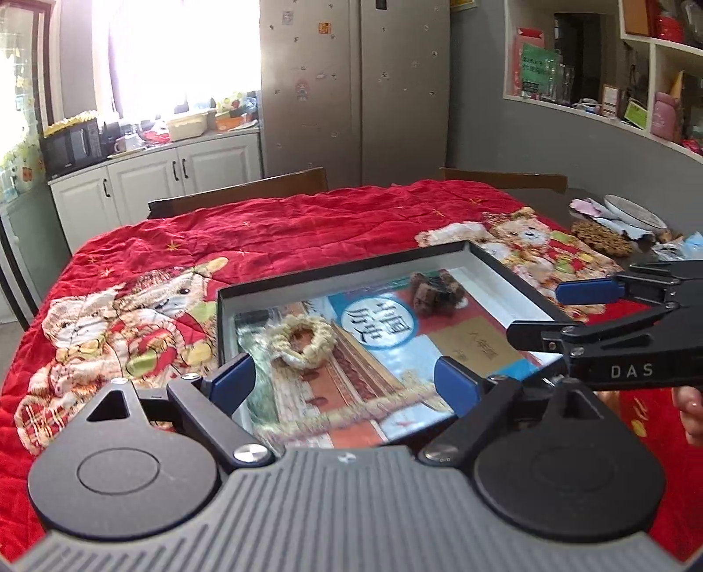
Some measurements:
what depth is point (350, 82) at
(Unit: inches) approx. 49.6 inches
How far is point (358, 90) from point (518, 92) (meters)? approx. 0.703 meters
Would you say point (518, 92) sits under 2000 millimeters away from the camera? yes
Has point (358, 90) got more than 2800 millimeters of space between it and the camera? no
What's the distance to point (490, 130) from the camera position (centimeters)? approx. 129.6 centimeters
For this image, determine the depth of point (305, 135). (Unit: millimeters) approx. 1340 millimeters
